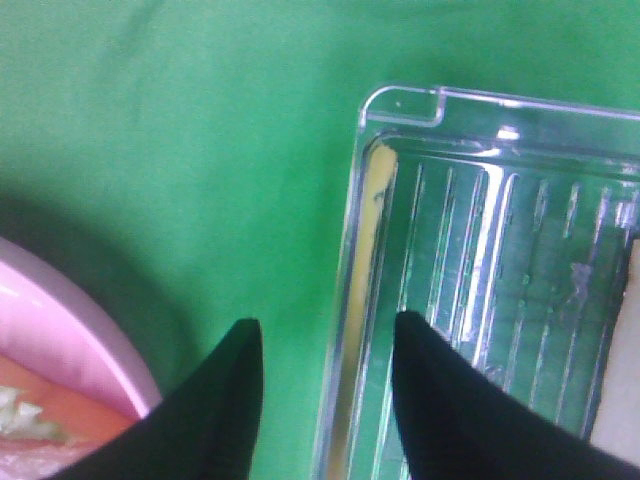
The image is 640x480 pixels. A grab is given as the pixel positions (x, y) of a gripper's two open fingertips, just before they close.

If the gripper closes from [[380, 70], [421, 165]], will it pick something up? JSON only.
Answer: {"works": true}

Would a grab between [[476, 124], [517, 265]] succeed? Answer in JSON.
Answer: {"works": false, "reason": "misses"}

